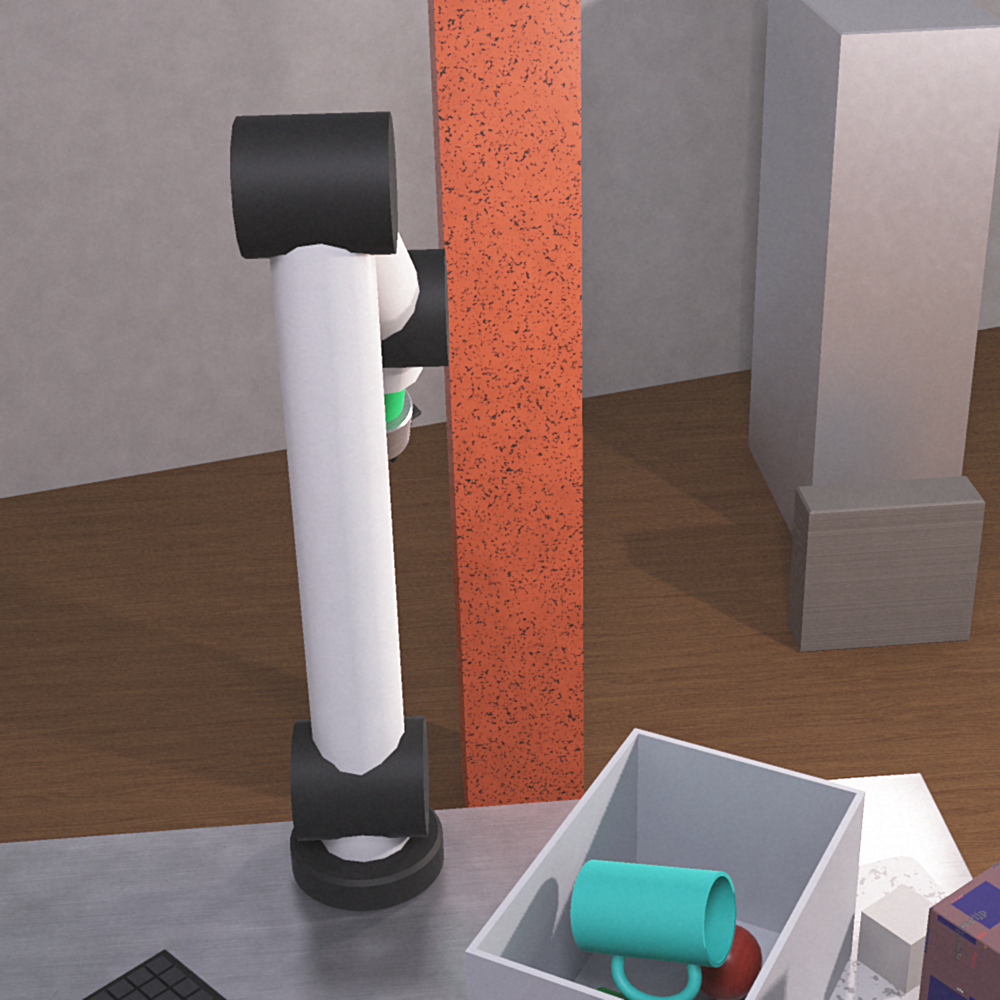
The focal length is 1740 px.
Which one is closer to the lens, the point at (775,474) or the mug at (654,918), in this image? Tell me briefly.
The mug at (654,918) is closer.
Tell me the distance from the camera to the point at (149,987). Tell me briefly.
It's 1.43 m away.
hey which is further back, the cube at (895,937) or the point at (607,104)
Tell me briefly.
the point at (607,104)
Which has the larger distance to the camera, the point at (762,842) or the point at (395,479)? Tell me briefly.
The point at (395,479).
